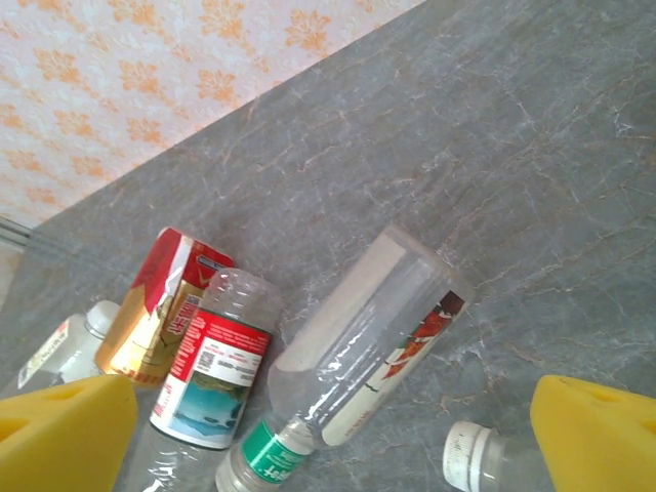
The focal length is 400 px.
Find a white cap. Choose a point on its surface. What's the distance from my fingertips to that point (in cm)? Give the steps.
Where the fingertips would meet: at (333, 393), depth ≈ 9.3 cm
White cap: at (467, 438), depth ≈ 19.6 cm
Ahead = object depth − fingertip depth = 19.6 − 9.3 = 10.3 cm
Right of the fingertips ≈ 6.6 cm
Down from the fingertips ≈ 6.1 cm
Total distance = √(ahead² + right² + down²) = √(10.3² + 6.6² + 6.1²) = 13.7 cm
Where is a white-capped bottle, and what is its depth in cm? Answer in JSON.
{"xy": [63, 361], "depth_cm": 42.7}
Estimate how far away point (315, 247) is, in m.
0.359
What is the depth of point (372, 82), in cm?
41.3
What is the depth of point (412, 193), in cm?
32.8
